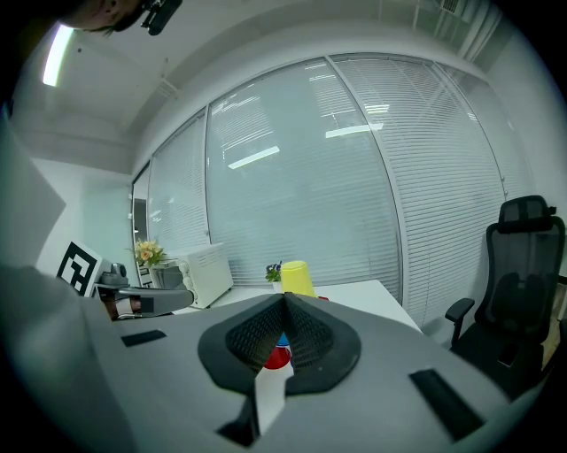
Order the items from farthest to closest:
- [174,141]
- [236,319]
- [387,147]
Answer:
1. [174,141]
2. [387,147]
3. [236,319]

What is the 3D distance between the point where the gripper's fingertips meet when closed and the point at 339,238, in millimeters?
565

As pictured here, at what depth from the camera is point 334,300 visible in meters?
0.452

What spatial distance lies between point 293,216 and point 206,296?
56.0 centimetres

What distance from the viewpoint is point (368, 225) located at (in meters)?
0.560

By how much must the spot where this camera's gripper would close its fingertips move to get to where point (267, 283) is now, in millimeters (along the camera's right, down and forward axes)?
(-86, 267, 605)

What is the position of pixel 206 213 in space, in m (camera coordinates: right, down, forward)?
(-0.528, -0.088, 0.832)

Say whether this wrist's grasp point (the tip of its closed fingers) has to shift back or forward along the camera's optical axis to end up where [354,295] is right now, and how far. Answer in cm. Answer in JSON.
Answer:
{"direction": "forward", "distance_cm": 34.5}

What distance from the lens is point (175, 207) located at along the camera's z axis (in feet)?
3.189

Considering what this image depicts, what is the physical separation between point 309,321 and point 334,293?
523 mm

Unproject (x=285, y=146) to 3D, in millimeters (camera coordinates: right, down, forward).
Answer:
(6, -448, 679)

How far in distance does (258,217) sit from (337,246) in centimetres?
44.0

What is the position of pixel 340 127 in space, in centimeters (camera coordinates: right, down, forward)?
(29.8, -52.7, 58.5)

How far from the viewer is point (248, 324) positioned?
69mm

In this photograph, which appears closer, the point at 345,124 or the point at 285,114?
the point at 345,124

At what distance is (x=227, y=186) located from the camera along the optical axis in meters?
0.796

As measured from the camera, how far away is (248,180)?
2.457ft

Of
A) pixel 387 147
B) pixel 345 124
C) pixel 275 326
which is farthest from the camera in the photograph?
pixel 345 124

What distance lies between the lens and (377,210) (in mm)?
546

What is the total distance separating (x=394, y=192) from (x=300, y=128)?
592mm

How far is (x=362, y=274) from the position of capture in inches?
22.36

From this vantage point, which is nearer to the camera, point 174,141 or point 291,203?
point 291,203

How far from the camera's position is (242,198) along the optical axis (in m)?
0.761

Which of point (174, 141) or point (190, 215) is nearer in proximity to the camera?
point (190, 215)

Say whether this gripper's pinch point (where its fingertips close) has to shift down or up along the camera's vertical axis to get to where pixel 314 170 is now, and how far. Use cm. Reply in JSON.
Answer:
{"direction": "up", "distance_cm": 33.8}

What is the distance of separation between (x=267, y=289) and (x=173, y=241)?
0.968 m

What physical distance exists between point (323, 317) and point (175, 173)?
4.911 feet
